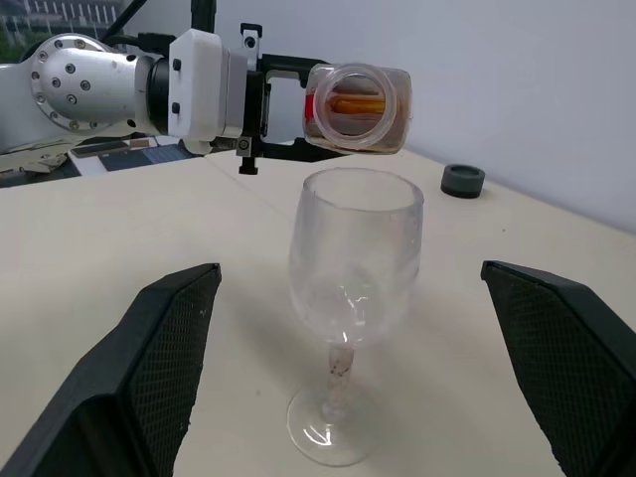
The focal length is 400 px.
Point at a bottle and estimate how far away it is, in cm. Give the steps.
Pixel: (356, 101)
Endpoints: (305, 106), (410, 110)
Span in pixels = √((410 - 305)² + (110 - 106)²) = 105 px
True span ≈ 5.3 cm
Depth = focal length · true span / span in pixels = 400 · 5.3 / 105 = 20.2 cm
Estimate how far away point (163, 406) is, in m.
0.067
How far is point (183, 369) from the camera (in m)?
0.076
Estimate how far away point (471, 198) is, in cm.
60.0
